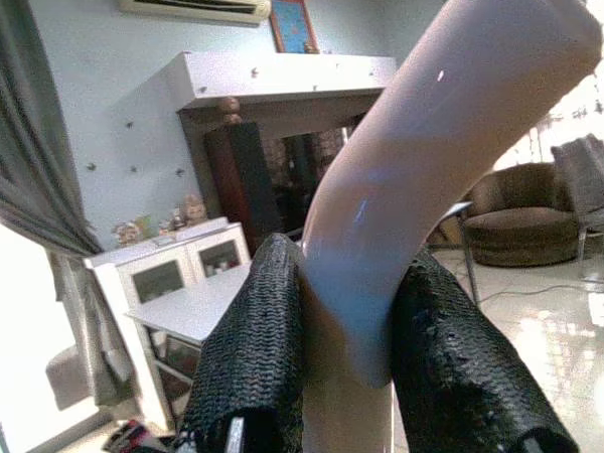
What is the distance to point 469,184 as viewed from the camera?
0.246 ft

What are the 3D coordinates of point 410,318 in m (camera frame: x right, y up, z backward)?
(0.018, -0.016, -0.069)

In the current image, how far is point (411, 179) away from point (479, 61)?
0.02 meters

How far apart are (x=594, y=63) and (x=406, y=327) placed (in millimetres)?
53

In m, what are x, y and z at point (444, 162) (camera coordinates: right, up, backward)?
(0.023, 0.010, -0.066)

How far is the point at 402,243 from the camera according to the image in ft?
0.23

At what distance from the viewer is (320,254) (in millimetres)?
74

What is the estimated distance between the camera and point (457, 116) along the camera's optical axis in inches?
2.49

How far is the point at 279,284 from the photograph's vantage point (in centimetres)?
7.4

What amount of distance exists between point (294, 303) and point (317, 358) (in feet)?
0.05

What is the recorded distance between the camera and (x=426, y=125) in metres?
0.06

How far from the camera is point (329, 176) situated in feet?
0.26

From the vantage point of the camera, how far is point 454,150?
0.214 ft

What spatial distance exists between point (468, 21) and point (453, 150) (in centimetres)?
1.9

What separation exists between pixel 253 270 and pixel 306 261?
0.01 m

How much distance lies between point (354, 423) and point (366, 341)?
2.0 centimetres

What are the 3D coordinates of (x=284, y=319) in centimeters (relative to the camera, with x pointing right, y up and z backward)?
(-0.3, -1.5, -6.4)

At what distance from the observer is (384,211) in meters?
0.07
